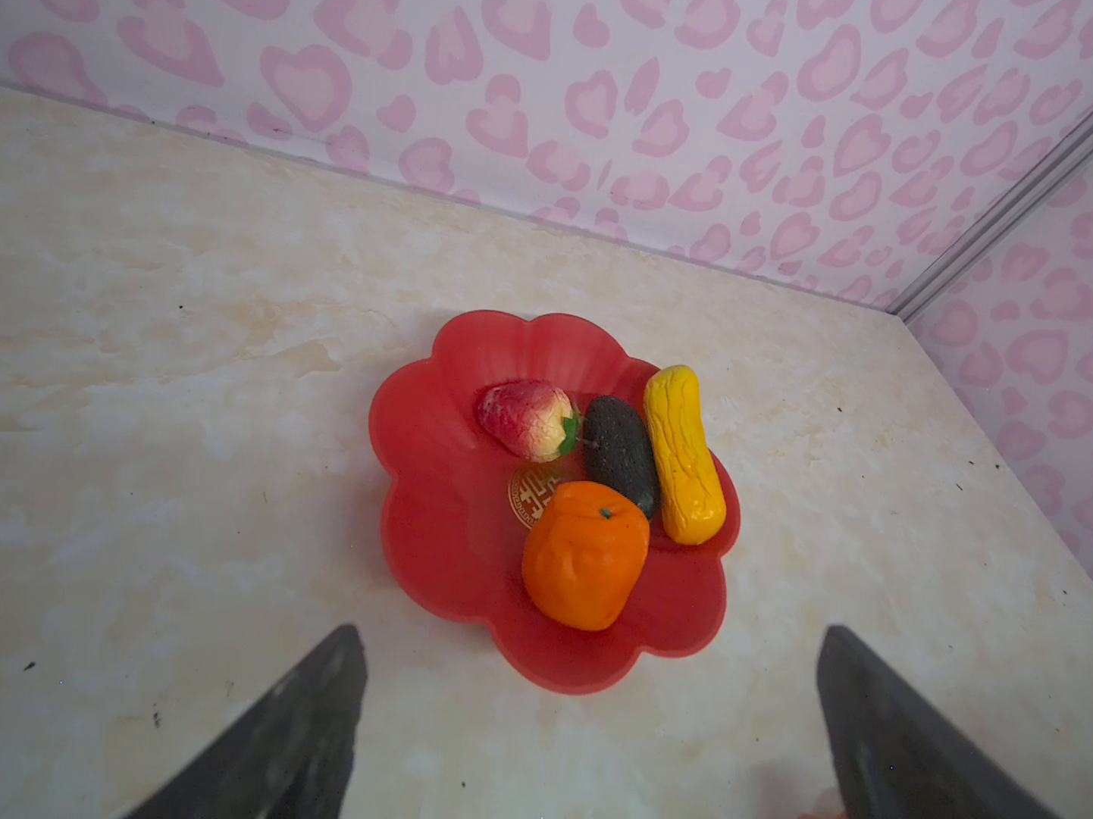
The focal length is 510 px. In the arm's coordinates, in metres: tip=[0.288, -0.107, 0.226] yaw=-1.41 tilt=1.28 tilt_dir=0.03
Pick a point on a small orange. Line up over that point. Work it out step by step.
Small orange: pixel (587, 539)
Spot straight below the gripper: (394, 810)
Gap right in the image ≈ 0.065 m
Gap up in the image ≈ 0.103 m
Image right, in the arm's axes = (cos(yaw), sin(yaw)) = (cos(-1.41), sin(-1.41)) = (0.160, -0.987)
Image up, in the arm's axes = (-sin(yaw), cos(yaw)) = (0.987, 0.160)
Move = gap right * image right + gap up * image up = 0.065 * (0.160, -0.987) + 0.103 * (0.987, 0.160) = (0.112, -0.048) m
New position = tip + move = (0.288, -0.107) + (0.112, -0.048) = (0.400, -0.155) m
Length of the move = sqrt(0.112^2 + (-0.048)^2) = 0.122 m
Lined up already (within 0.02 m)? 0.122 >= 0.02, so no
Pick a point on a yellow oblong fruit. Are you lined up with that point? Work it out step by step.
Yellow oblong fruit: pixel (693, 504)
Spot straight below the gripper: (394, 810)
Gap right in the image ≈ 0.147 m
Gap up in the image ≈ 0.147 m
Image right, in the arm's axes = (cos(yaw), sin(yaw)) = (cos(-1.41), sin(-1.41)) = (0.160, -0.987)
Image up, in the arm's axes = (-sin(yaw), cos(yaw)) = (0.987, 0.160)
Move = gap right * image right + gap up * image up = 0.147 * (0.160, -0.987) + 0.147 * (0.987, 0.160) = (0.169, -0.122) m
New position = tip + move = (0.288, -0.107) + (0.169, -0.122) = (0.457, -0.229) m
Length of the move = sqrt(0.169^2 + (-0.122)^2) = 0.208 m
Lined up (within 0.02 m)? 0.208 >= 0.02, so no
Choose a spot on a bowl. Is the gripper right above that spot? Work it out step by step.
Bowl: pixel (466, 498)
Spot straight below the gripper: (394, 810)
Gap right in the image ≈ 0.007 m
Gap up in the image ≈ 0.151 m
Image right, in the arm's axes = (cos(yaw), sin(yaw)) = (cos(-1.41), sin(-1.41)) = (0.160, -0.987)
Image up, in the arm's axes = (-sin(yaw), cos(yaw)) = (0.987, 0.160)
Move = gap right * image right + gap up * image up = 0.007 * (0.160, -0.987) + 0.151 * (0.987, 0.160) = (0.150, 0.017) m
New position = tip + move = (0.288, -0.107) + (0.150, 0.017) = (0.438, -0.090) m
Length of the move = sqrt(0.150^2 + 0.017^2) = 0.151 m
Lined up (within 0.02 m)? 0.151 >= 0.02, so no
